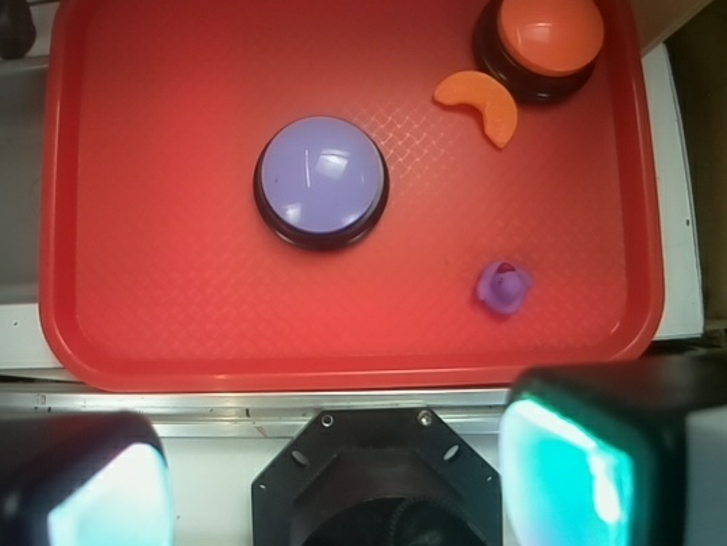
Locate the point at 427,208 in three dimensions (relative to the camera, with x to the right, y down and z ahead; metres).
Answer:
(0.043, -0.043, 0.301)

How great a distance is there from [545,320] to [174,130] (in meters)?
0.279

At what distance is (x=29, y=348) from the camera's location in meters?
0.271

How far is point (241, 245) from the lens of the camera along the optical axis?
0.287m

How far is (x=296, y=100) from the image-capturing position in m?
0.299

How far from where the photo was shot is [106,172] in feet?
0.929

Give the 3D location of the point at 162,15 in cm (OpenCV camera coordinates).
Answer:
(-13.9, -18.0, 29.6)

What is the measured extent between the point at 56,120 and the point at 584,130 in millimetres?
361

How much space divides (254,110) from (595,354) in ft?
0.920

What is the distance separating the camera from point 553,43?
0.284 metres

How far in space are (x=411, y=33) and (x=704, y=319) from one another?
0.293m

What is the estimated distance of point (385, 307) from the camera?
0.959 feet

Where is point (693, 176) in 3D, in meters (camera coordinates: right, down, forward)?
(0.245, -0.072, 0.324)

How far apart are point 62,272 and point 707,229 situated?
1.458 feet

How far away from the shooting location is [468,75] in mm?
300

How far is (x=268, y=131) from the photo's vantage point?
29.6 centimetres

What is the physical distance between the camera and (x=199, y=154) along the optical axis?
0.952ft

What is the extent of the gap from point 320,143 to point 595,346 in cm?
22.5
